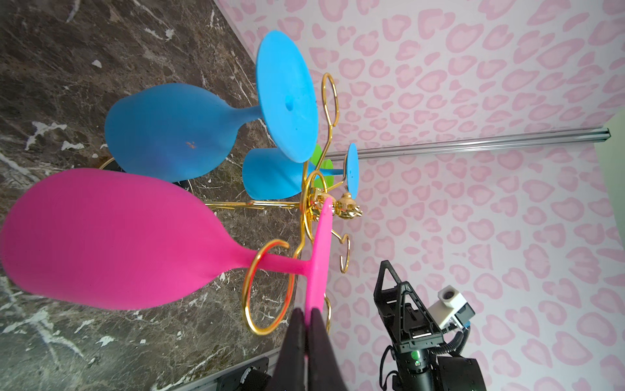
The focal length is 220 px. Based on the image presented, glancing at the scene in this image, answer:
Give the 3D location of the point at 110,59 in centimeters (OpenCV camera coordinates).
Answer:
(-27.2, -17.9, 30.8)

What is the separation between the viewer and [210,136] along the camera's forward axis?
18.3 cm

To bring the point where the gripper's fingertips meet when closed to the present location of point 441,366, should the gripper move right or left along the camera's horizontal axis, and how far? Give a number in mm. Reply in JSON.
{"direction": "right", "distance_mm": 231}

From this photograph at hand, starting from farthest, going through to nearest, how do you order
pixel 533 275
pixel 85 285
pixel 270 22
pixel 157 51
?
pixel 533 275
pixel 270 22
pixel 157 51
pixel 85 285

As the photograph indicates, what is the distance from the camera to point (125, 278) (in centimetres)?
11.2

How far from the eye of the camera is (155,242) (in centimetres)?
11.5

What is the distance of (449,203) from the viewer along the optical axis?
0.803m

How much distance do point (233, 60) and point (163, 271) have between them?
1.793 ft

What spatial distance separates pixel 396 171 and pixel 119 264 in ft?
3.108

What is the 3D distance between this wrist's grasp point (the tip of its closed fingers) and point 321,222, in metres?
0.041

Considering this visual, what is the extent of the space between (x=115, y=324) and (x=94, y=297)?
11.12 inches

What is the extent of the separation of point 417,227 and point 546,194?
1.283 feet

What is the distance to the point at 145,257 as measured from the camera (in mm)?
113

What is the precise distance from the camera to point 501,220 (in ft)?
2.386

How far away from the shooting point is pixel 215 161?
0.205 meters

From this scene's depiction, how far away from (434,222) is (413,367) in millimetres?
560

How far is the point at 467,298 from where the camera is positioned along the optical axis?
0.698 meters

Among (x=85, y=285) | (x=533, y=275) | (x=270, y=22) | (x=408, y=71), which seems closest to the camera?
(x=85, y=285)

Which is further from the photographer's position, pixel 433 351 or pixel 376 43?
pixel 376 43

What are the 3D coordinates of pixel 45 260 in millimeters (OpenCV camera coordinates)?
(-125, 29, 105)

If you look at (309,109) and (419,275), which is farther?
(419,275)

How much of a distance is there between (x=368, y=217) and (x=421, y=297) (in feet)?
1.041

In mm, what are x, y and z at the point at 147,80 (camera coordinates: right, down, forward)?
(-251, -173, 352)

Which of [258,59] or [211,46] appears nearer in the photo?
[258,59]

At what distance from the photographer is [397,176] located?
0.907 metres

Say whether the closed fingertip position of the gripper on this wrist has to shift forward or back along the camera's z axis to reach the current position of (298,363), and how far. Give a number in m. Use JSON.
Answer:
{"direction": "back", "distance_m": 0.030}

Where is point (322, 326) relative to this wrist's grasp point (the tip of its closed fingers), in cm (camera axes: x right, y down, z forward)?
(0.8, -0.6, -1.4)
